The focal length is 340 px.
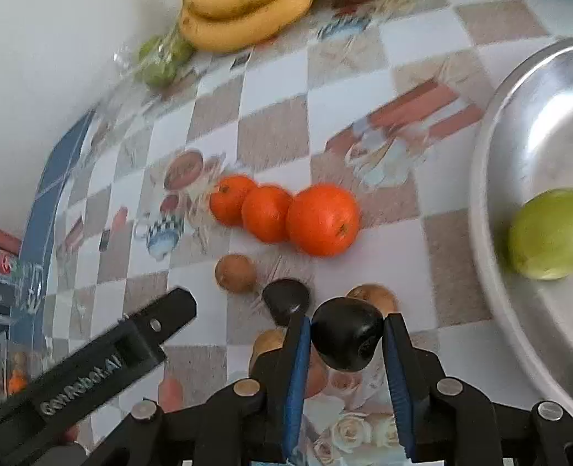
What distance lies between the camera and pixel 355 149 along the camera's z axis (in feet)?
0.691

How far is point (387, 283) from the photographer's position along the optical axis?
17.2 centimetres

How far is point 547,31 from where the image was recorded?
0.531 feet

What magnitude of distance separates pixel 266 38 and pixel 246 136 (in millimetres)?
133

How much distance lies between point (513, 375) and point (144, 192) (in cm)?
34.3

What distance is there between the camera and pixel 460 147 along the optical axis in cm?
17.4

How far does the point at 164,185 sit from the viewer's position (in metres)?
0.312

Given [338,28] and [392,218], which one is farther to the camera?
[338,28]

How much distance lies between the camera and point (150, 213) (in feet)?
1.013

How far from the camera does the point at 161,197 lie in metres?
0.308

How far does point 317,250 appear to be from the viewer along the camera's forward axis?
17.6cm

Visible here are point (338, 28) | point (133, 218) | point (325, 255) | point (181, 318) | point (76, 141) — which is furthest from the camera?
point (76, 141)

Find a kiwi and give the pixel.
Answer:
(268, 343)

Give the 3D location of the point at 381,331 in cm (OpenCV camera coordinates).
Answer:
(3.3, 3.5, 11.4)

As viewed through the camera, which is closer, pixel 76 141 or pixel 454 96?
pixel 454 96

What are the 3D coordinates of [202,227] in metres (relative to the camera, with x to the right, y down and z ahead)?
(-0.066, -0.004, 0.262)

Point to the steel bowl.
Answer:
(504, 121)

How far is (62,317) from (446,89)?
47.9cm

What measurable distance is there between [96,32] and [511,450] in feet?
2.184
